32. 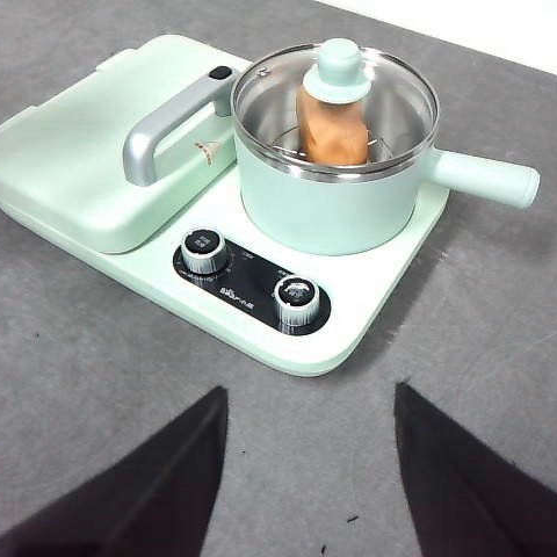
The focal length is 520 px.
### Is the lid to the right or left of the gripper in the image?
Right

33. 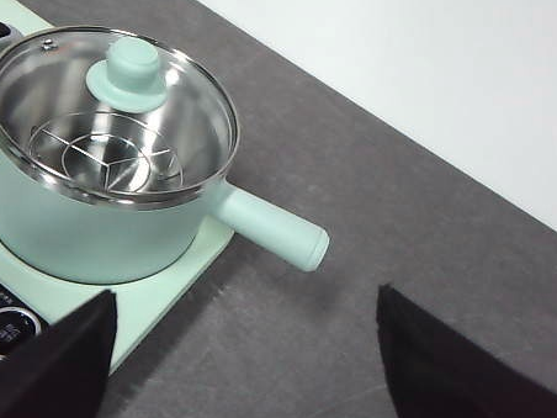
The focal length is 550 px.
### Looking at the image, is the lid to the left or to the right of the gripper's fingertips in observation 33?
Left

